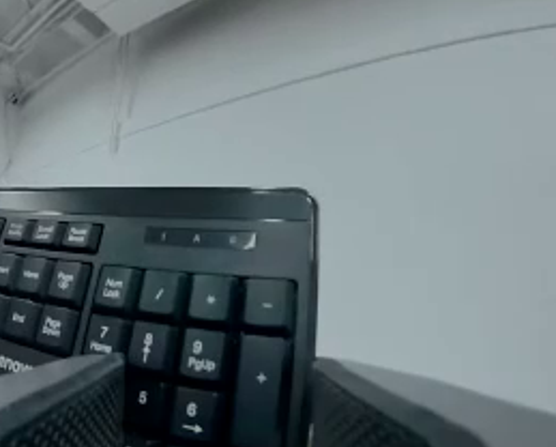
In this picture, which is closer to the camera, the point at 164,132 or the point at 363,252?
the point at 363,252

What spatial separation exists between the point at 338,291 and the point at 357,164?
45.0 centimetres

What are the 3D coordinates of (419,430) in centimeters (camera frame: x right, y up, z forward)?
(3.9, -5.4, 7.8)

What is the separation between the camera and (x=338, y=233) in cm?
112.6

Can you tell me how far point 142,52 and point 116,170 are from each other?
3.174 feet

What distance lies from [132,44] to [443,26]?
6.683 feet

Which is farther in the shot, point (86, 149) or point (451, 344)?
point (86, 149)

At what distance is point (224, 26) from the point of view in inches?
66.66

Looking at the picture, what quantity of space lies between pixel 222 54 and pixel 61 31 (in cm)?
163.1

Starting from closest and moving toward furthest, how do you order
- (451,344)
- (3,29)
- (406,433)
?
(406,433), (451,344), (3,29)

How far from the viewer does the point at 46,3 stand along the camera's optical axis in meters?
1.638

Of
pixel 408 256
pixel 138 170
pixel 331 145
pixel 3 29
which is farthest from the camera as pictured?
pixel 3 29

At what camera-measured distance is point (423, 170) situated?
1075mm

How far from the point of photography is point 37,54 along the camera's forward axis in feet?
6.986

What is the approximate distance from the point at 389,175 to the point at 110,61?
2.223 m

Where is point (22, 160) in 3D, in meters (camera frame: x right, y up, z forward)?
(-2.283, 0.555, 2.300)

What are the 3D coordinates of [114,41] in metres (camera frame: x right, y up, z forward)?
(-1.252, 1.454, 2.110)

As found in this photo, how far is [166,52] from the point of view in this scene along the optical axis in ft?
6.072

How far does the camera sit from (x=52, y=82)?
2.365 meters

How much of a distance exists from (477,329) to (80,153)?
2311 millimetres

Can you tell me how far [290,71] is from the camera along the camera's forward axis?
1402 mm

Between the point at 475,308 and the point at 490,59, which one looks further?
the point at 490,59

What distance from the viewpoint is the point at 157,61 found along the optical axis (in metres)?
1.856
